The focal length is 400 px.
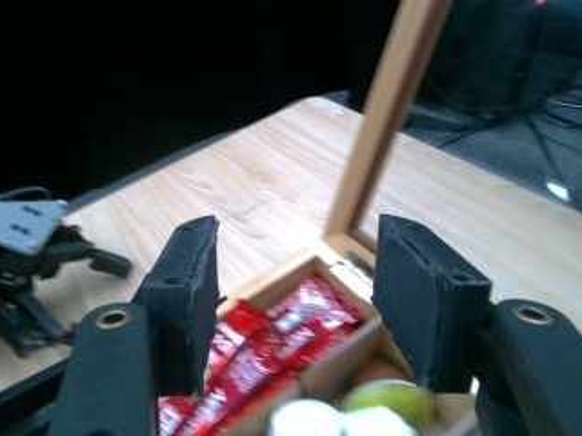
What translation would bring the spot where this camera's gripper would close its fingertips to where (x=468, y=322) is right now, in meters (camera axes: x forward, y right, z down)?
(-0.039, 0.031, 0.010)

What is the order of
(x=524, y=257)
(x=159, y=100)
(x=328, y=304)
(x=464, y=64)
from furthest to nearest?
(x=464, y=64) > (x=159, y=100) > (x=524, y=257) > (x=328, y=304)

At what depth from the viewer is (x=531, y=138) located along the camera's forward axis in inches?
61.14

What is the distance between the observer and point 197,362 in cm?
7.5

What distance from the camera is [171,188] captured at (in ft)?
1.63

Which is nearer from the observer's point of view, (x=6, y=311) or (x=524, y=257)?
(x=6, y=311)

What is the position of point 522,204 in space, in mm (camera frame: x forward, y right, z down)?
(412, 231, -14)

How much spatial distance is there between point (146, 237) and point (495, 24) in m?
1.26

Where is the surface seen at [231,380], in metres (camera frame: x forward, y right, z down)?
(0.235, -0.036, 0.098)

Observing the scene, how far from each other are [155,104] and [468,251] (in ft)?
3.23

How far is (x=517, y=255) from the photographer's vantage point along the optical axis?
1.204 feet

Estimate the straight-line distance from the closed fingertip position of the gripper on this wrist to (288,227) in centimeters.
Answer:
30.8

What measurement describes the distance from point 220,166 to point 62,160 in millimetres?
670

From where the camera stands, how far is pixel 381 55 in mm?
1527

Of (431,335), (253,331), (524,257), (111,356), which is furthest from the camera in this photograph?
(524,257)

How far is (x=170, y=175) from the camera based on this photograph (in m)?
0.52

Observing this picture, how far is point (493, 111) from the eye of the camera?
1432mm

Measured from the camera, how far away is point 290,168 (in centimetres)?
49.8

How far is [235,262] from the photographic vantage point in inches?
15.47

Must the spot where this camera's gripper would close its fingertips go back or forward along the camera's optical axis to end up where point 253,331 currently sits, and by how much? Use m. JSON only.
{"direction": "forward", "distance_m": 0.140}

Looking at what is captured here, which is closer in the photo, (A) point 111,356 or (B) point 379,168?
(A) point 111,356

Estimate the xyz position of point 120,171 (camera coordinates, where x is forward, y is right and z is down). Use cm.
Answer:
(111.2, -49.5, -13.5)

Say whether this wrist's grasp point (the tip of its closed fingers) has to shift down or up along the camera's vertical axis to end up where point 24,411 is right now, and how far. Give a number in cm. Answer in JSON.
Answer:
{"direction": "down", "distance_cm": 2.2}

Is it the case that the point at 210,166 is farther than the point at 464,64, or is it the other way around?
the point at 464,64

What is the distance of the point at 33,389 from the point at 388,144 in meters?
0.24

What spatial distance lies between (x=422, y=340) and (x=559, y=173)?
1597 millimetres

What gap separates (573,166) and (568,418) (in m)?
1.67
